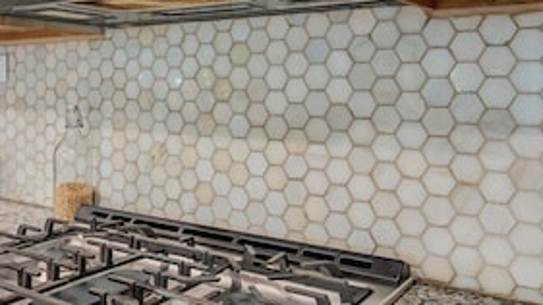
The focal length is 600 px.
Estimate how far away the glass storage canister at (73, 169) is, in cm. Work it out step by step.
Edges: (70, 106), (73, 218)
Actual size ~ 27.5 cm
Size in the image = sqrt((73 - 70)**2 + (218 - 106)**2) = 112 px
Depth = focal length * actual size / size in the image = 600 * 27.5 / 112 = 147.3 cm
